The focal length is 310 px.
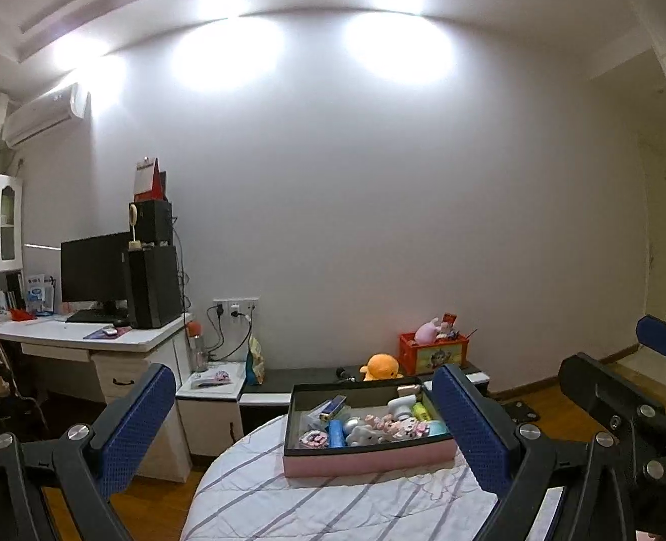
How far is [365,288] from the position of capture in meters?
1.587

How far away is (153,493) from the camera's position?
3.095 ft

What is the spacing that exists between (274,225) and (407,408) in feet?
3.895

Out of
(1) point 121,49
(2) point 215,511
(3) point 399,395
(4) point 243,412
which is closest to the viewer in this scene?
(2) point 215,511

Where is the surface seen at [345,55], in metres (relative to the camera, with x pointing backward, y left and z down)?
(-1.487, -0.105, -1.240)

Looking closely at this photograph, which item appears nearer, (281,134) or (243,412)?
(243,412)

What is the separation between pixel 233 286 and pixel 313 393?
103.6 centimetres

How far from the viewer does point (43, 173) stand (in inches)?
53.76

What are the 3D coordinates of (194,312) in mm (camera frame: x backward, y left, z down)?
(-1522, 731, 221)

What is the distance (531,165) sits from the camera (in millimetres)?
1632

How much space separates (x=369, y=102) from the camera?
4.984 feet

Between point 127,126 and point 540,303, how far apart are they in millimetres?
2806

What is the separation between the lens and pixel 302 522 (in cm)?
30.4

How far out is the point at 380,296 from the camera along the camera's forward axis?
1.598 meters

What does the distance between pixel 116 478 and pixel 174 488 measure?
1477mm

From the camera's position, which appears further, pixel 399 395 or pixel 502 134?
pixel 502 134

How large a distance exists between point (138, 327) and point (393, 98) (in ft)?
5.740

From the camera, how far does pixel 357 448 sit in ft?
1.335

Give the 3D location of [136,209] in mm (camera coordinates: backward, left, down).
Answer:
(-1174, 870, -280)

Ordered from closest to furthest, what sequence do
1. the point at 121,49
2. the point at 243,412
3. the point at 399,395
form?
the point at 399,395 → the point at 243,412 → the point at 121,49

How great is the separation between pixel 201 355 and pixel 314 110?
1410 mm

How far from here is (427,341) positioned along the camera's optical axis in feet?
4.784

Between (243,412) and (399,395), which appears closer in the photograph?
(399,395)
